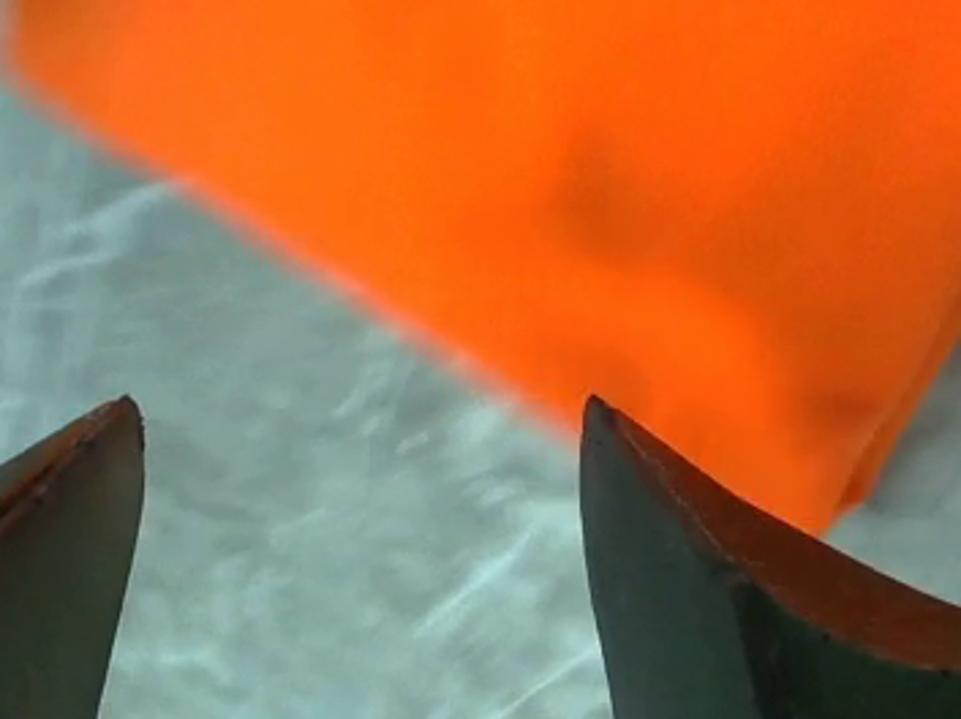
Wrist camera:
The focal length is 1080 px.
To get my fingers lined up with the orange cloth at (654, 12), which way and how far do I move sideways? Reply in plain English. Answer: The side offset from the fingertips to the orange cloth at (654, 12) works out to 4.5cm to the right.
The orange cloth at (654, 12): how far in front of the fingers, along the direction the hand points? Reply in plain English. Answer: Along where the gripper points, the separation between its tips and the orange cloth at (654, 12) is 5.9cm.
